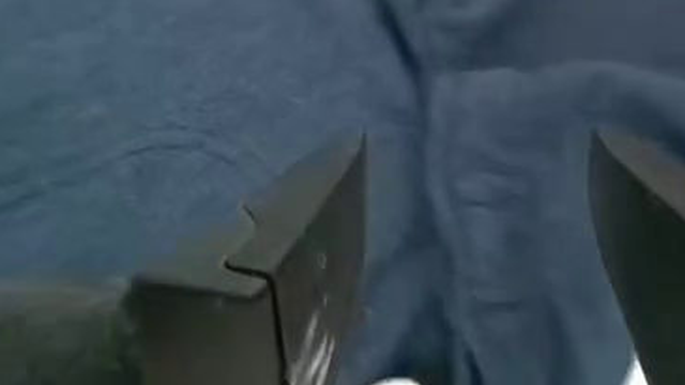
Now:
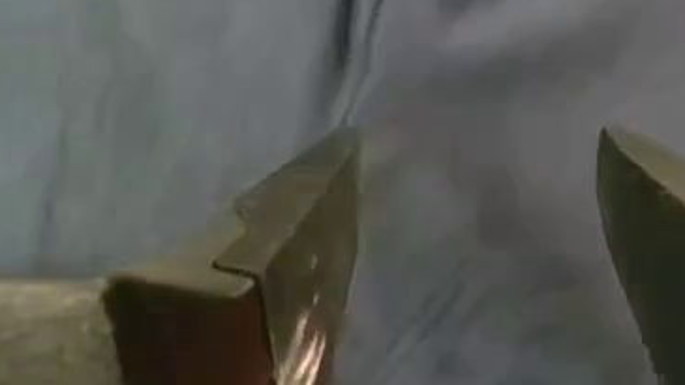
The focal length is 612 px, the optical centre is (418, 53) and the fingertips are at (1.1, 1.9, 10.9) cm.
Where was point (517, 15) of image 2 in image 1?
out of view
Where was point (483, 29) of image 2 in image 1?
[475, 9]
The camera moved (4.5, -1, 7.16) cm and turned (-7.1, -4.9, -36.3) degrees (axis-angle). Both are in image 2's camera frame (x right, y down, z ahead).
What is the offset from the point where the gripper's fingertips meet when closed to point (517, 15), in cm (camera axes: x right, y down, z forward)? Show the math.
Same point in image 1: out of view, so can't triangulate
Estimated depth ≈ 15.5 cm
Right of the camera = (x - centre x) × depth / focal length = (517 - 418) × 15.5 / 612 = 2.5 cm
Down from the camera = (y - centre y) × depth / focal length = (15 - 53) × 15.5 / 612 = -1.0 cm
Offset = (right, down, depth) - fingertips = (2.5, -1.0, 15.5) - (1.1, 1.9, 10.9) = (1.4, -2.9, 4.6) cm
Would the fingertips close on that exact spot? no
